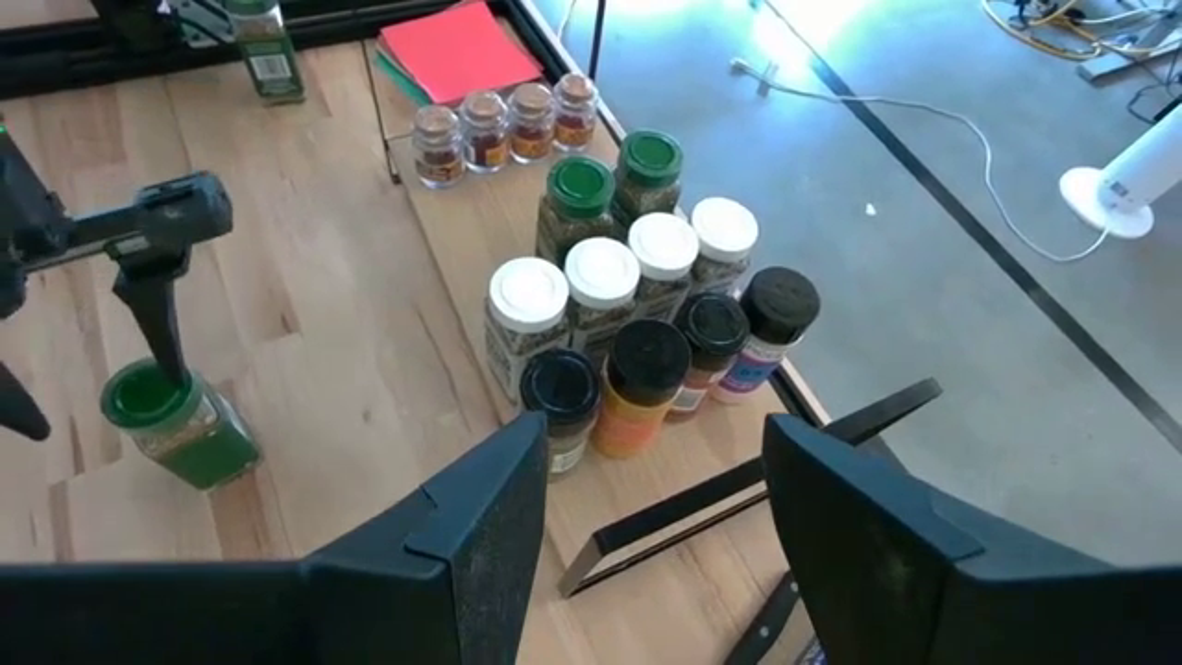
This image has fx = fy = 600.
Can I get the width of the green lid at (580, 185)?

4.3 centimetres

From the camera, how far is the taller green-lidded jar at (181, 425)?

33.3 centimetres

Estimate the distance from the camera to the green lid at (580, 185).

38.6 centimetres

